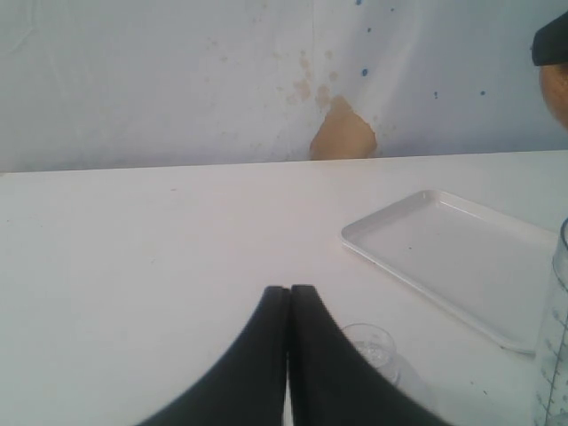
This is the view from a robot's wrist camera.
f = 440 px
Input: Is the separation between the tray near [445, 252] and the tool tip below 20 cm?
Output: No
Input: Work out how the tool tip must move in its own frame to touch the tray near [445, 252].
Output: 17.1 cm to the right; 15.1 cm down; 31.5 cm forward
